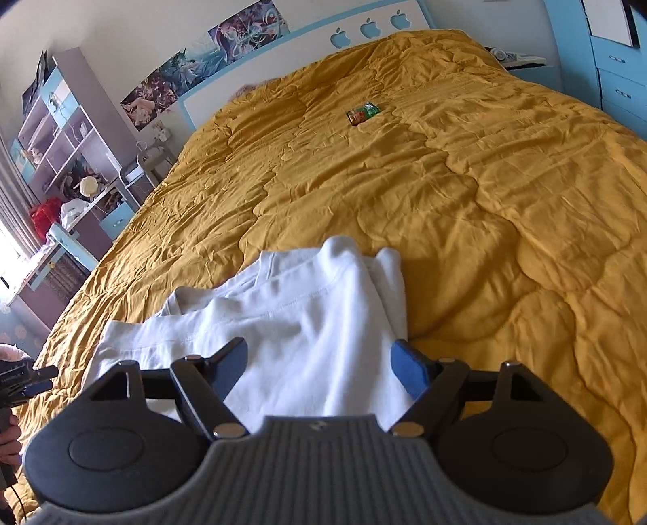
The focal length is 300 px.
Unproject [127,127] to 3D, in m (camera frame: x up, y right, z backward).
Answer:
(0.980, -1.323, -1.595)

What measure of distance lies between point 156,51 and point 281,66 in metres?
0.822

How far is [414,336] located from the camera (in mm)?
241

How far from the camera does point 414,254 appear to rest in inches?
12.02

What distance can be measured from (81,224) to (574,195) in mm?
2458

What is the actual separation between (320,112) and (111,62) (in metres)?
1.571

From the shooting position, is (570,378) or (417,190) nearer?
(570,378)

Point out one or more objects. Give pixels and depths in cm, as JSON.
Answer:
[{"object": "white garment", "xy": [307, 315], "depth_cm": 28.1}]

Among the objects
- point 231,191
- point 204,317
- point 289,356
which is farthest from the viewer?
point 231,191

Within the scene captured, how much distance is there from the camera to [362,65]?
3.547 ft

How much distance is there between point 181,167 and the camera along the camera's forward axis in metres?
1.243

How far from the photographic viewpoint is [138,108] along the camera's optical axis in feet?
4.954

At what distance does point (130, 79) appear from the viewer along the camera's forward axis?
1367 millimetres

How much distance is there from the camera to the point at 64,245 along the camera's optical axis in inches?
40.01

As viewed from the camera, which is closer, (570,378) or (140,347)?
(570,378)

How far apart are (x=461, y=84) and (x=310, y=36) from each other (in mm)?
944

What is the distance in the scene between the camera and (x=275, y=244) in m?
0.424

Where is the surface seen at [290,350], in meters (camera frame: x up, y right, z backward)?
(-0.072, -0.028, -0.267)
